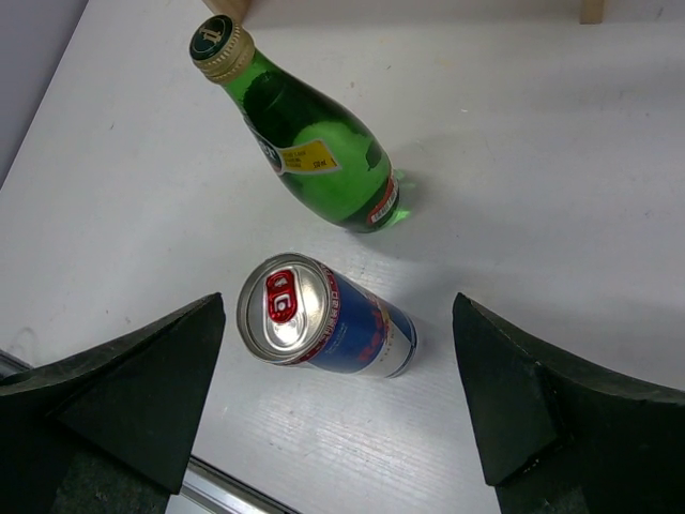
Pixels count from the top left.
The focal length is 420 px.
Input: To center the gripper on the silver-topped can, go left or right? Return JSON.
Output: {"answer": "left"}
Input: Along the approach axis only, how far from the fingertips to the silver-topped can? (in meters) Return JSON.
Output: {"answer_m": 0.017}
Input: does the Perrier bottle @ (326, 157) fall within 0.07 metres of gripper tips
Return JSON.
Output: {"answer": false}
